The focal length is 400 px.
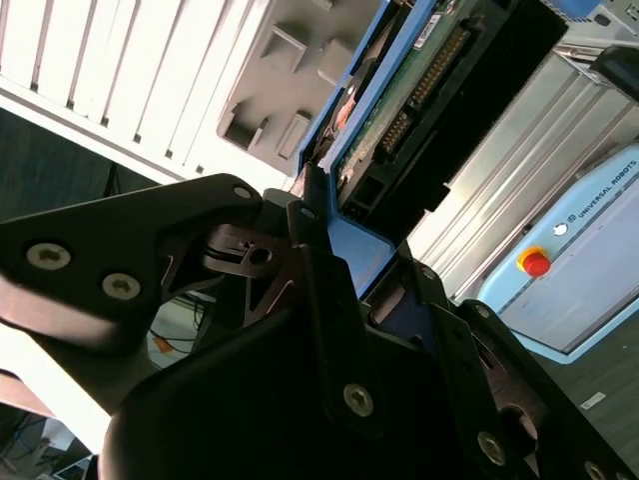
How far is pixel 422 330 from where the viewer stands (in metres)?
0.104

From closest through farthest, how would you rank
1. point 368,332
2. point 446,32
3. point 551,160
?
point 368,332, point 446,32, point 551,160

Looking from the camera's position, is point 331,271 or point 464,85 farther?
point 464,85

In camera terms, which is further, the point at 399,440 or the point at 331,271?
the point at 331,271

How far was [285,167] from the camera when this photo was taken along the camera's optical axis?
47.4 cm

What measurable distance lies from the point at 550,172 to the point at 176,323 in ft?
4.501

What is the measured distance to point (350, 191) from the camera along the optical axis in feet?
0.448

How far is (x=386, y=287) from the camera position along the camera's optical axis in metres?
0.136

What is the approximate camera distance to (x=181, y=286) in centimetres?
10.0

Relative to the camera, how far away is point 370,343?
90 millimetres

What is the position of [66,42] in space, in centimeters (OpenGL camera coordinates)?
(-26.9, 20.7, -41.8)

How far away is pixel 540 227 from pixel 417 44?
0.415 meters

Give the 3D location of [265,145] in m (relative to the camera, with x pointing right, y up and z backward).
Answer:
(-0.062, 0.106, -0.461)

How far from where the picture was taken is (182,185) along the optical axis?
0.103m

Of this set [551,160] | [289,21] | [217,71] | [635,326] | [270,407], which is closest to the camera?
[270,407]

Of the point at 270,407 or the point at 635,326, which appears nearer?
the point at 270,407

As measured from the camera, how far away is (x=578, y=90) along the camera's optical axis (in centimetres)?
43.3

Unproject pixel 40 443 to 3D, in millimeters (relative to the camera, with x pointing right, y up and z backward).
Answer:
(-1332, -990, -1876)

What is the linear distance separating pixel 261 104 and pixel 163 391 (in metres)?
0.416

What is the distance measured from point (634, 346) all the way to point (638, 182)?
1.755 m

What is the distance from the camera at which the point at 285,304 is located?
0.096 m

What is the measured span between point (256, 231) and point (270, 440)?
6.0cm

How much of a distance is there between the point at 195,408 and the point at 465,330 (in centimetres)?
7.1
